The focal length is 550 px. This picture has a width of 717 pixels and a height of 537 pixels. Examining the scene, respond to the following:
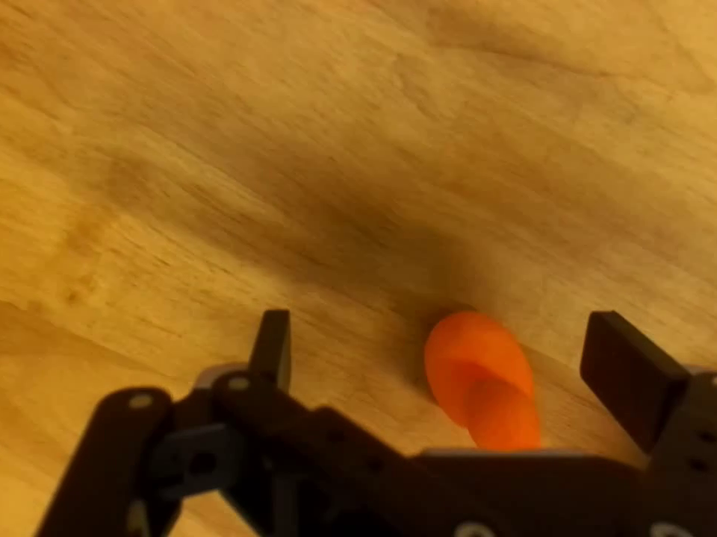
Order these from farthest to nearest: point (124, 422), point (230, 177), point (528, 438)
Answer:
1. point (230, 177)
2. point (528, 438)
3. point (124, 422)

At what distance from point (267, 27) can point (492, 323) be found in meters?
0.134

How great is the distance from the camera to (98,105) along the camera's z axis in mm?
199

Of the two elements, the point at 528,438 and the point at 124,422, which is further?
the point at 528,438

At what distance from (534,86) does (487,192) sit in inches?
1.57

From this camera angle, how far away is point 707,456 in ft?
0.291

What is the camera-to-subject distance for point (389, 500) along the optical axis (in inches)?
2.98

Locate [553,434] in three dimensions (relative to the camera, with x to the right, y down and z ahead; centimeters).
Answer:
(7.9, 6.8, 22.7)

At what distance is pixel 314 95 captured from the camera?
198mm

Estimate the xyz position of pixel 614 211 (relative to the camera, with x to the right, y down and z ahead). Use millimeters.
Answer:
(95, -21, 208)

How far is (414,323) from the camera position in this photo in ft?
0.711

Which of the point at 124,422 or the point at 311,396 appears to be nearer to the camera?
the point at 124,422

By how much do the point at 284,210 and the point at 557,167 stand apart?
0.102 meters

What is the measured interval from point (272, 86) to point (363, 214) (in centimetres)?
5.7

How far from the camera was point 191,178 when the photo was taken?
0.204 metres

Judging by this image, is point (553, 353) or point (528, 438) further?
point (553, 353)

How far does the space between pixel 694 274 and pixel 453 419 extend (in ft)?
0.353

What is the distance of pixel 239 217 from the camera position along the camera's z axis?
0.207m

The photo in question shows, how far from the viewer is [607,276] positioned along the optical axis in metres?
0.213

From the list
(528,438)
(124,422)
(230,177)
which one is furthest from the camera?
(230,177)

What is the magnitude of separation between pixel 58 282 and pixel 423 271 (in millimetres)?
144

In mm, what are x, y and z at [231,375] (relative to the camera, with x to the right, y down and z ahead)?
(-27, 23, 114)

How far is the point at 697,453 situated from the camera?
8.9cm
